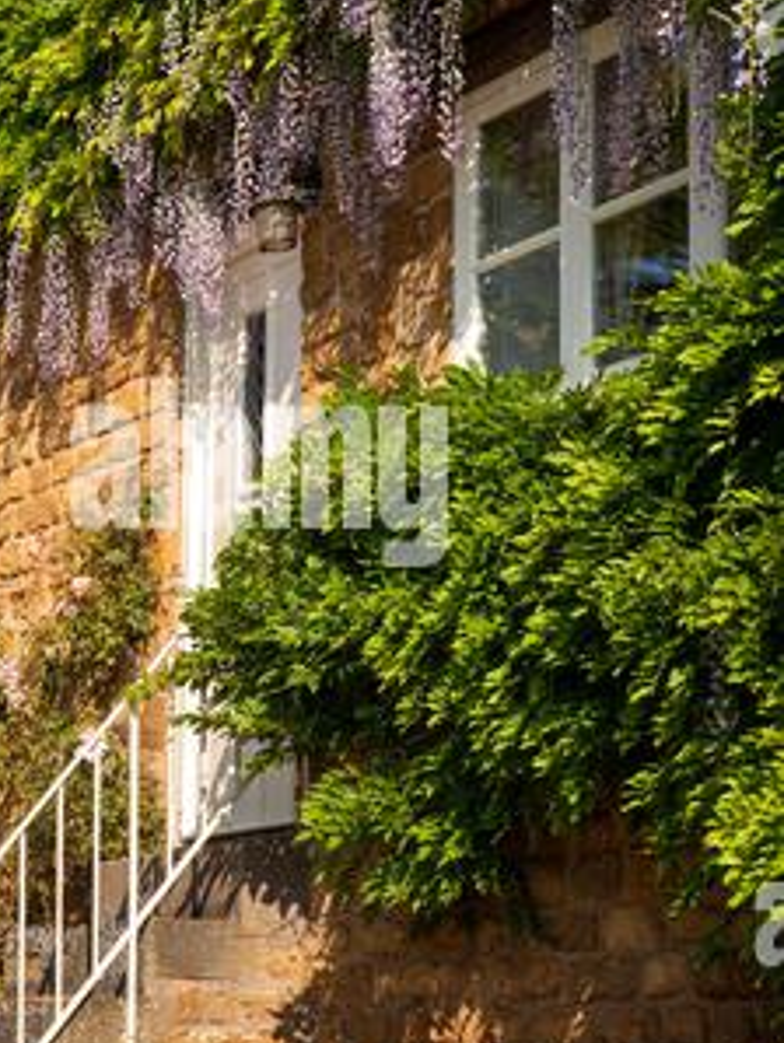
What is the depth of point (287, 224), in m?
8.969
